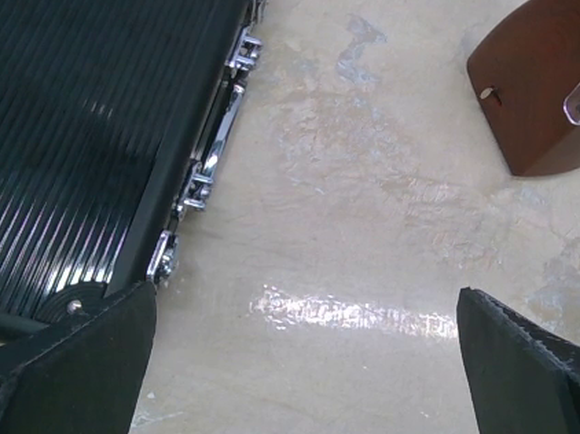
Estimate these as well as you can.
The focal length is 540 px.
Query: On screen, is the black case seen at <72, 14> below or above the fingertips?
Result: In the picture, the black case seen at <72, 14> is above the fingertips.
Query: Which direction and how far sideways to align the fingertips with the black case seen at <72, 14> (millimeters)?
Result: That's 133 mm to the left.
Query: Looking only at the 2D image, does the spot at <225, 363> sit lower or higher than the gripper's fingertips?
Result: The spot at <225, 363> is lower in the 2D image.
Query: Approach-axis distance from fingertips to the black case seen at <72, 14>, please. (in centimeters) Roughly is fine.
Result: Approx. 19 cm.
